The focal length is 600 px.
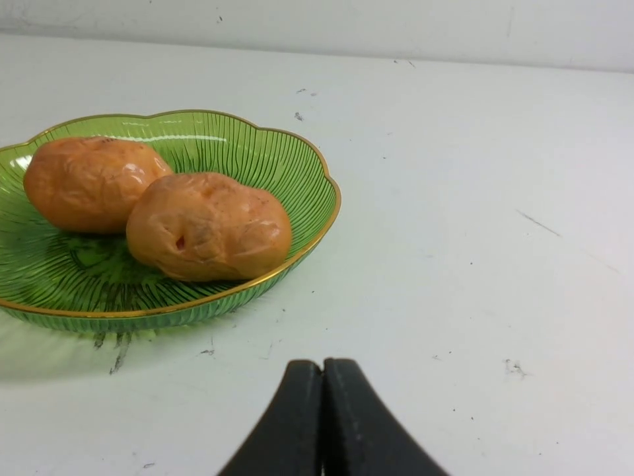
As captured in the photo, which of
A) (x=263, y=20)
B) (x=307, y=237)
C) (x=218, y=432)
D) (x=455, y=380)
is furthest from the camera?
(x=263, y=20)

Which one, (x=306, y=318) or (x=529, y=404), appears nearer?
(x=529, y=404)

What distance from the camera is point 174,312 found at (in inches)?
11.35

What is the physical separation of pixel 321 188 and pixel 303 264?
0.054m

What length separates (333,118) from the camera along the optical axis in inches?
23.04

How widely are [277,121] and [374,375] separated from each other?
1.084 ft

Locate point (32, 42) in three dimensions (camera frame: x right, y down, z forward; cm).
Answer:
(-36.0, -24.7, 75.8)

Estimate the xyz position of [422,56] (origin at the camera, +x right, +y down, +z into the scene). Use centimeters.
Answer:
(13.1, -22.7, 75.8)

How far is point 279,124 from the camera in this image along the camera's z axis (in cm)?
56.9

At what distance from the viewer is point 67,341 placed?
32.1 cm

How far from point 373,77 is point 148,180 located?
38.6 cm

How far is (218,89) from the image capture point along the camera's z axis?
0.640 metres

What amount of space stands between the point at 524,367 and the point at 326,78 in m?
0.447

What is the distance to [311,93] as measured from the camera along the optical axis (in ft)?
2.096

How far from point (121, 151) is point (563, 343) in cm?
28.2

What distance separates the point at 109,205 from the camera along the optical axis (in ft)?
1.191

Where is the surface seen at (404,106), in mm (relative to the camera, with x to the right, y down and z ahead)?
(89, -134, 613)

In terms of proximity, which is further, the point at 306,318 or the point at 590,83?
the point at 590,83

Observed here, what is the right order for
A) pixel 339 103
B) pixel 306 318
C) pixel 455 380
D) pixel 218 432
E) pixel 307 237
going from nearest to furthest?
pixel 218 432 → pixel 455 380 → pixel 306 318 → pixel 307 237 → pixel 339 103

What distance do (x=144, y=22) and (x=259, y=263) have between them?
548 mm

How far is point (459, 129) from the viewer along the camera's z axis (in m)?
0.569

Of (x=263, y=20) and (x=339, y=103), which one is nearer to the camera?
(x=339, y=103)

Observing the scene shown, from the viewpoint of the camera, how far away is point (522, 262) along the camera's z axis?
396 millimetres
